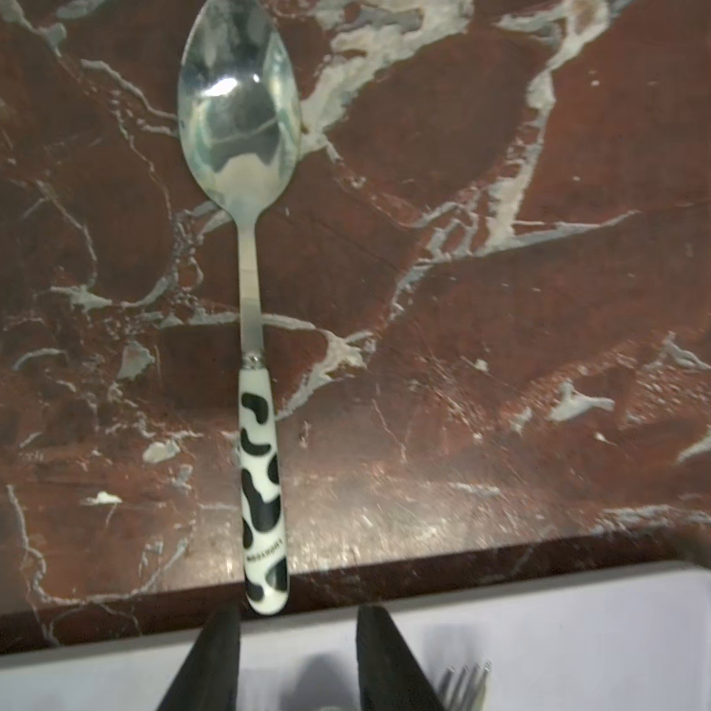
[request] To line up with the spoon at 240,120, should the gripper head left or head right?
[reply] left
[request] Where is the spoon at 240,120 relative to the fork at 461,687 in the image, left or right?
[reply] left
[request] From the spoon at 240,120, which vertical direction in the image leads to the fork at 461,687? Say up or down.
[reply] down
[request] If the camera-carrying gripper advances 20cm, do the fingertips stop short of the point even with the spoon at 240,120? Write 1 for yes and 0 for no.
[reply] 0
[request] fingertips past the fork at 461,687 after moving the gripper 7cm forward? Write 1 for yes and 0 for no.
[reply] 1
